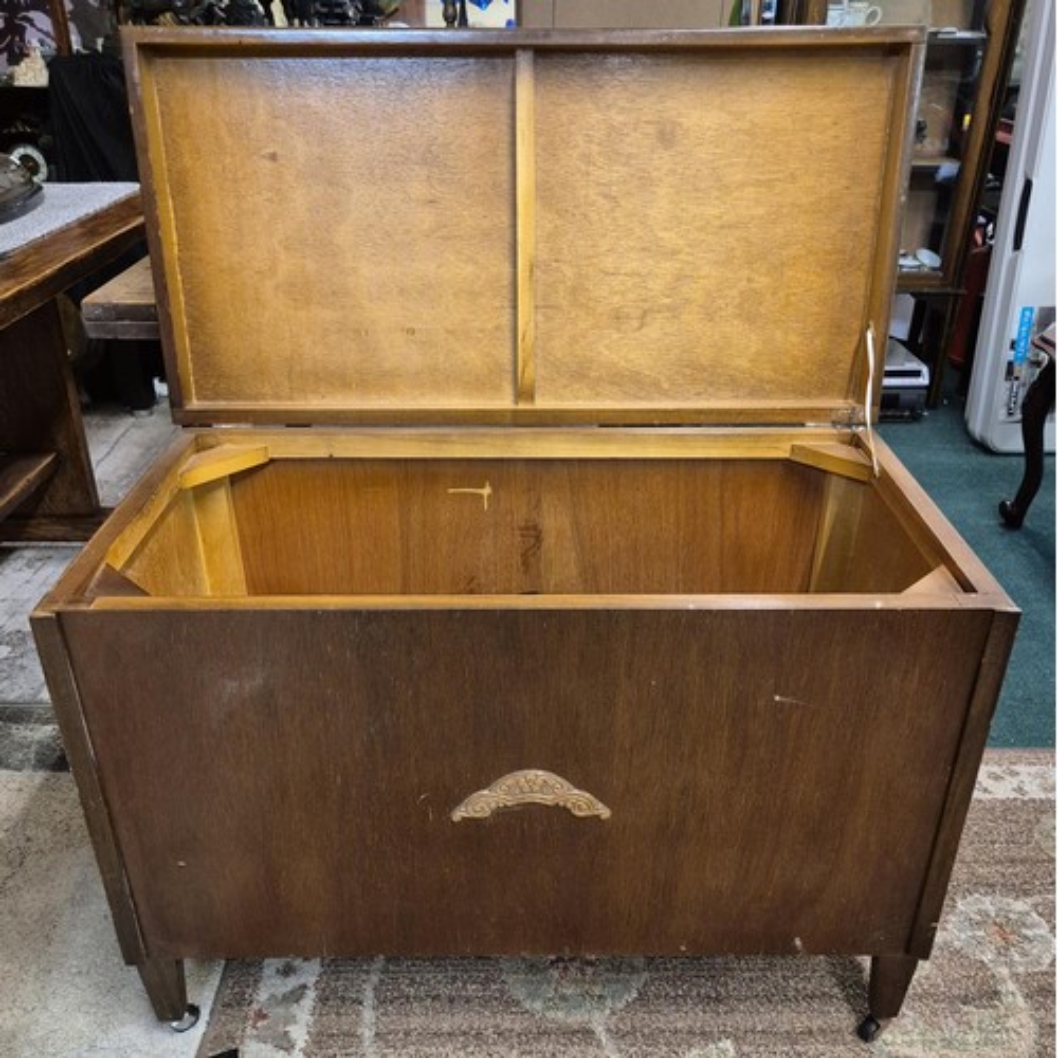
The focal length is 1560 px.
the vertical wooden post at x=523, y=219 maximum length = 0.38 m
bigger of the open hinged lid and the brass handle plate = the open hinged lid
